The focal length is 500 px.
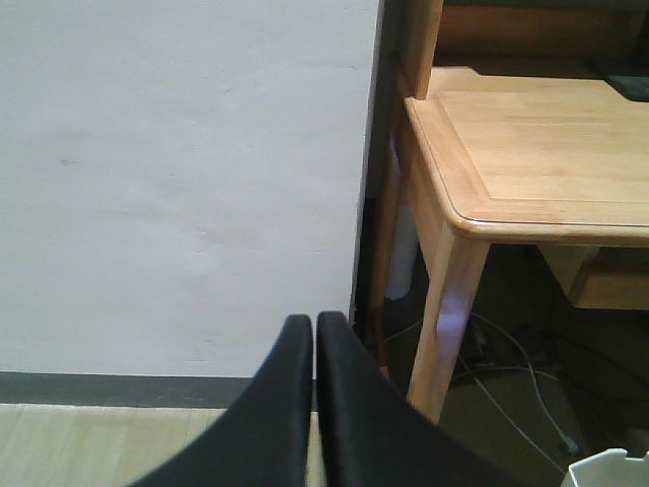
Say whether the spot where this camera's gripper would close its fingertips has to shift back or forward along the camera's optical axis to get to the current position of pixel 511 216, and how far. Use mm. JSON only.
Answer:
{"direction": "forward", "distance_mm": 349}

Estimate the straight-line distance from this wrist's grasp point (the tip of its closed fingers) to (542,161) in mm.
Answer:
485

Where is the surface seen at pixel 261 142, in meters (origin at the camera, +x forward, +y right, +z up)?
(0.766, -0.081, 0.121)

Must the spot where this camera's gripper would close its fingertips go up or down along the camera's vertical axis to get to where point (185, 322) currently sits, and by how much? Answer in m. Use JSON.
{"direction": "down", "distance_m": 0.169}

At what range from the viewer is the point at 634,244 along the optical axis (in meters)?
0.470

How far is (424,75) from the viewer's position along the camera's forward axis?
2.347ft

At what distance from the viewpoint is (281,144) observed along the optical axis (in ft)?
2.521

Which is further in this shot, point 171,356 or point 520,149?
point 171,356

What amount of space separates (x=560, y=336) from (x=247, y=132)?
93.8cm

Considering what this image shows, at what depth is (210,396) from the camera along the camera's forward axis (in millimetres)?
1145

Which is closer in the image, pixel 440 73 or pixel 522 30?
pixel 440 73

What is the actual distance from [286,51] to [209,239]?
1.170 ft

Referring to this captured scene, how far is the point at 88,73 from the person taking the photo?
0.701 metres

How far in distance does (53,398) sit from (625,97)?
1.241 metres

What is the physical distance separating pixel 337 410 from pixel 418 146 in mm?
594

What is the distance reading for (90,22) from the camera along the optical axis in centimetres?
66.1

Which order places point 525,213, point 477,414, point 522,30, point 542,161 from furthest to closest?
point 477,414 → point 522,30 → point 542,161 → point 525,213

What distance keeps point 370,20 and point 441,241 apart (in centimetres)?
31.3

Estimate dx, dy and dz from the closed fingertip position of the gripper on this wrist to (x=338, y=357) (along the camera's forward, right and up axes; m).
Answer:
(-0.026, 0.004, 0.005)

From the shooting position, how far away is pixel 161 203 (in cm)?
83.0

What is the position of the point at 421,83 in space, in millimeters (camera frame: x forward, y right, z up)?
(724, 154, 198)

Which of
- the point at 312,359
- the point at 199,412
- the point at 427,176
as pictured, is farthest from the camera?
the point at 199,412

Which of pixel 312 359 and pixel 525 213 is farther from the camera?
pixel 525 213

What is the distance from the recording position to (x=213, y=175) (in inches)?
31.43

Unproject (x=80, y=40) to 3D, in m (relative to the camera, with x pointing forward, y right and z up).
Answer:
(0.674, -0.311, 0.242)

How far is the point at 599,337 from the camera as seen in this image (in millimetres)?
1236

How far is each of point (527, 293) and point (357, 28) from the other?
3.089 ft
